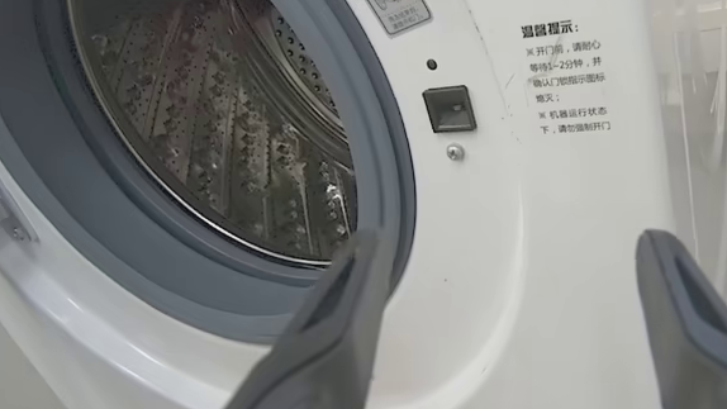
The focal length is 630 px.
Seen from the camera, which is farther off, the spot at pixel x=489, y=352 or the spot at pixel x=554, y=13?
The spot at pixel x=489, y=352.
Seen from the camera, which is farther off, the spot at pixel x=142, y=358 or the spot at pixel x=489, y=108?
The spot at pixel x=142, y=358.
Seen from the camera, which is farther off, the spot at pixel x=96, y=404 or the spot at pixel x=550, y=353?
The spot at pixel x=96, y=404.
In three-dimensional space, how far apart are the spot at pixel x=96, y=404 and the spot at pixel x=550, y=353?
0.441 metres.
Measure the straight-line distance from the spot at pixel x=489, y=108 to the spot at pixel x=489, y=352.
0.131 metres.
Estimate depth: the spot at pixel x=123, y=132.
0.518 metres.
